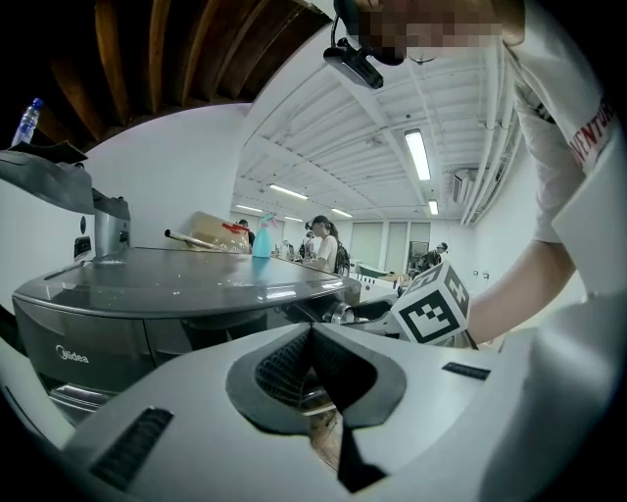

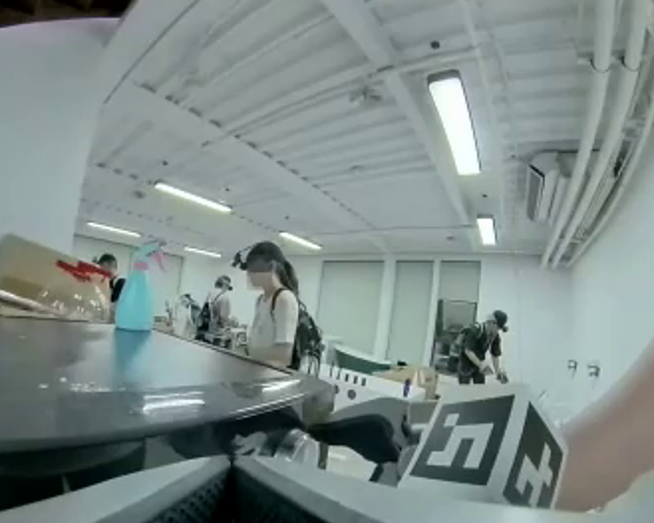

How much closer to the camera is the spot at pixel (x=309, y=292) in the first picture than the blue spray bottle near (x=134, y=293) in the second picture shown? 27.6 centimeters
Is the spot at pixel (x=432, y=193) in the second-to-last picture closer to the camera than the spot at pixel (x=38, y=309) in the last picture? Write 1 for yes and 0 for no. 0
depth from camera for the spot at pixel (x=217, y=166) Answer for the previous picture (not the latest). 134.1 centimeters
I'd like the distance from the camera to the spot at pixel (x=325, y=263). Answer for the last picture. 488.4 centimeters
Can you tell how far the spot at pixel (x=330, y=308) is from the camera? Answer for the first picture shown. 25.5 centimeters
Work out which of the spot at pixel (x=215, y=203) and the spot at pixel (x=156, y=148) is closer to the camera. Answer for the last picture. The spot at pixel (x=156, y=148)
